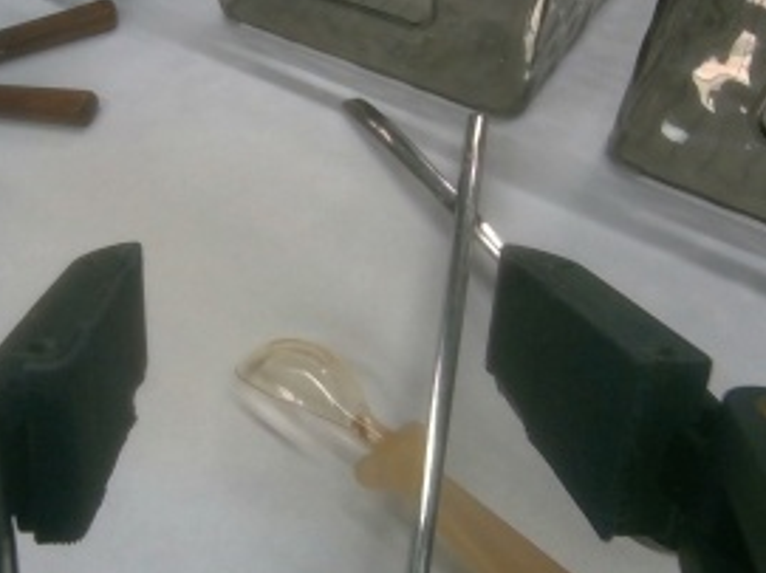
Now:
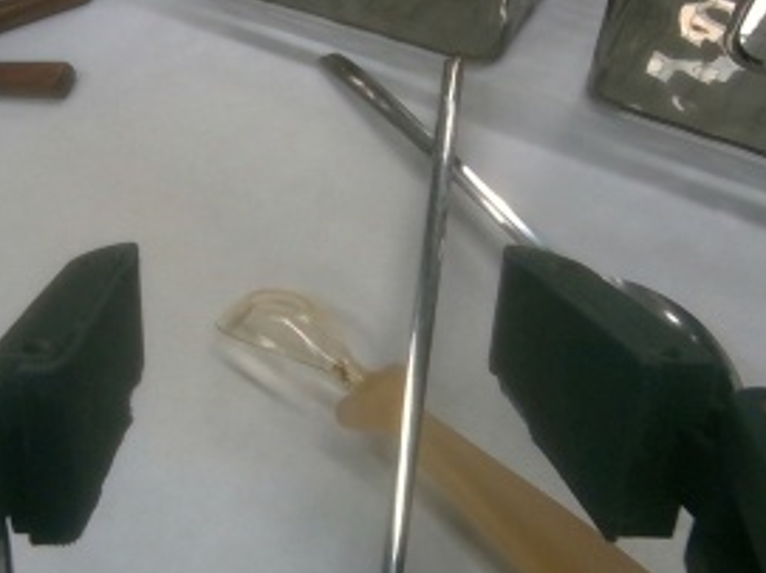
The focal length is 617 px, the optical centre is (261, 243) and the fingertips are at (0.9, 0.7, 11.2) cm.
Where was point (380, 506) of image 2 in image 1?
[396, 567]
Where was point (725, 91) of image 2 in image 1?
[743, 163]
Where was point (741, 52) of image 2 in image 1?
[760, 127]
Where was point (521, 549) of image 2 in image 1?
out of view
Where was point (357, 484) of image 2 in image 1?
[374, 542]
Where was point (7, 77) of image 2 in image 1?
[30, 102]
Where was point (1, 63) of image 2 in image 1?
[25, 87]
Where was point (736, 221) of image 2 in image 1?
[751, 293]
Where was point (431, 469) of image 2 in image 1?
[448, 533]
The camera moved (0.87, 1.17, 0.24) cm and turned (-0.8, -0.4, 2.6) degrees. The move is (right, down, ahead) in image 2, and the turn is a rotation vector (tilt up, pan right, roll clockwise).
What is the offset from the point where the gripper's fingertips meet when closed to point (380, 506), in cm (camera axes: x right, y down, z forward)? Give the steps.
Match in image 1: (396, 567)
Lens distortion: small
With the camera's turn undone = (396, 567) rotated by (0.8, 0.4, -2.6) degrees = (414, 550)
Disparity in y = 550 - 506 = 44 px
Pixels from centre = 550 - 243 = 307 px
Depth = (focal length * move down - pixels from centre * move ahead) / disparity = (617 * 1.17 - 307 * 0.24) / 44 = (721.89 - 73.68) / 44 = 648.21 / 44 = 14.7 cm
Right of the camera = (x - centre x) * depth / focal length = (380 - 261) * 14.7 / 617 = 2.8 cm
Down from the camera = (y - centre y) * depth / focal length = (506 - 243) * 14.7 / 617 = 6.3 cm
From the fingertips = (right, down, depth) - fingertips = (2.8, 6.3, 14.7) - (0.9, 0.7, 11.2) = (1.9, 5.6, 3.5) cm
If I closed now, would that point be between the fingertips? no
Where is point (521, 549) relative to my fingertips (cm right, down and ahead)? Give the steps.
Match in image 1: out of view, so can't triangulate
Estimated depth ~ 13.2 cm
Right of the camera = (x - centre x) * depth / focal length = (521 - 261) * 13.2 / 617 = 5.6 cm
Down from the camera = (y - centre y) * depth / focal length = (549 - 243) * 13.2 / 617 = 6.5 cm
From the fingertips = (right, down, depth) - fingertips = (5.6, 6.5, 13.2) - (0.9, 0.7, 11.2) = (4.7, 5.8, 2.0) cm
If I closed now, would that point be between the fingertips? no
